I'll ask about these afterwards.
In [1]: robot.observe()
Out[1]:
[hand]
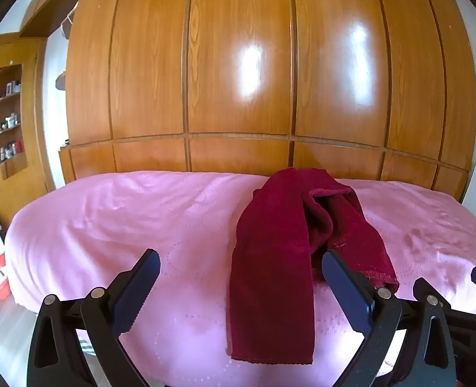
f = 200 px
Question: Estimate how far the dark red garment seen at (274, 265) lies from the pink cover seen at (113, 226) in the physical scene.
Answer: They're about 347 mm apart.

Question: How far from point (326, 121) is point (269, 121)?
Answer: Around 223 mm.

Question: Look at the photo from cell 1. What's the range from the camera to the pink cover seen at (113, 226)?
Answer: The pink cover seen at (113, 226) sits about 368 mm away.

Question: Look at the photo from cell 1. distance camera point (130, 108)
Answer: It's about 701 mm away.

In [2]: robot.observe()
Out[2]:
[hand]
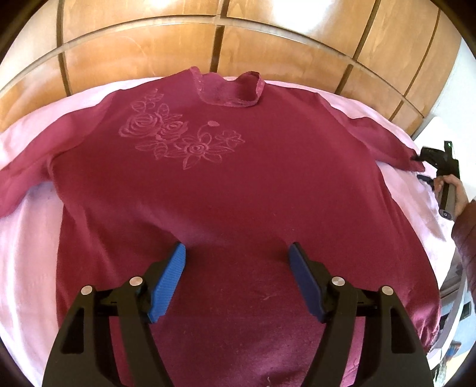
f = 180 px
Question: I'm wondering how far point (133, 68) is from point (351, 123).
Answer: The distance is about 483 mm.

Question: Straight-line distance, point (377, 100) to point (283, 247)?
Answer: About 721 mm, straight-line.

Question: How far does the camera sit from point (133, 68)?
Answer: That's 296 mm.

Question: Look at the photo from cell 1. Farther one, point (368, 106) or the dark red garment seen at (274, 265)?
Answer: The farther one is point (368, 106).

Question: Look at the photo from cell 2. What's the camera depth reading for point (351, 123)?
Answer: 261 mm, roughly.

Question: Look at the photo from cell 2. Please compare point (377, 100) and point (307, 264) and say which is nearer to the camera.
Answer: I'd say point (307, 264).

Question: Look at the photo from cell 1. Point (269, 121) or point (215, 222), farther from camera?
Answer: Point (269, 121) is more distant.

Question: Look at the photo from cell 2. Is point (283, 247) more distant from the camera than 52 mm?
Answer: yes

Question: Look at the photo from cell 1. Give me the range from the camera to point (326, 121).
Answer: 662 mm, roughly.

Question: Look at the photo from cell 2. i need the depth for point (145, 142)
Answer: 155 mm.

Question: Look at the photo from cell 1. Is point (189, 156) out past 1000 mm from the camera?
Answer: no

